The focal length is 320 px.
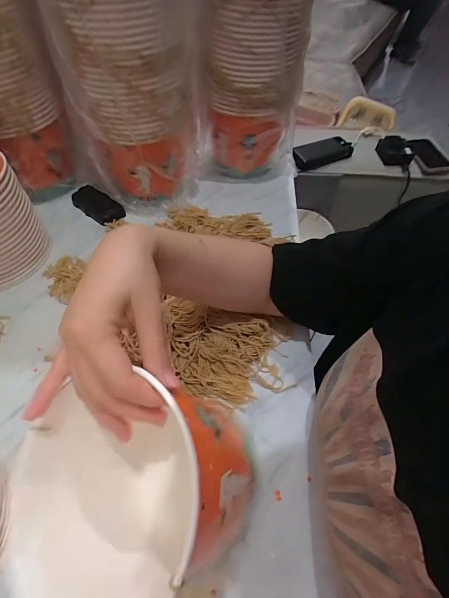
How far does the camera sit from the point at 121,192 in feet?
1.882

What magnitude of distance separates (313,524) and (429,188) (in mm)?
813

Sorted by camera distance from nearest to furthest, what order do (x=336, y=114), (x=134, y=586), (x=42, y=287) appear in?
(x=134, y=586) < (x=42, y=287) < (x=336, y=114)

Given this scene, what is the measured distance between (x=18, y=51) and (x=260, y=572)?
2.246 feet

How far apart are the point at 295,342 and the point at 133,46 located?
0.431 metres

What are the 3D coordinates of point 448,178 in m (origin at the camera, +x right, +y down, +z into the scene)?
(0.559, -0.301, 0.806)

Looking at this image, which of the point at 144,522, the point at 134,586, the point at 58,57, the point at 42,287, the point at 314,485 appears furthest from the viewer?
the point at 42,287

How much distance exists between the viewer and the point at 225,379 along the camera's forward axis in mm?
402

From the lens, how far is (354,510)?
255 mm

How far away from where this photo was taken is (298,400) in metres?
0.402

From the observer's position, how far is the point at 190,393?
1.294ft

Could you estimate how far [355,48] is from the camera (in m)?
1.897

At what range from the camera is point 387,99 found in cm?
203.7

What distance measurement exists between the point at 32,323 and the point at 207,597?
1.260ft

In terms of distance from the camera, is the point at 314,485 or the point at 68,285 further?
the point at 68,285

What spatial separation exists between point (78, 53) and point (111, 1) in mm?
73

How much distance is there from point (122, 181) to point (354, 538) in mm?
561

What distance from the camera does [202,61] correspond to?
1.663 feet

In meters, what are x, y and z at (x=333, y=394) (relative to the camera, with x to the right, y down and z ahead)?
(0.107, 0.094, 0.318)

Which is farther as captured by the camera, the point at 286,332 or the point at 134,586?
the point at 286,332

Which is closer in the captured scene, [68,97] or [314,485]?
[314,485]

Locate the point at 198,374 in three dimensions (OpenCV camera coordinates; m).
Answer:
(-0.033, 0.093, 0.396)

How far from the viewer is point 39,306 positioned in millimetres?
472
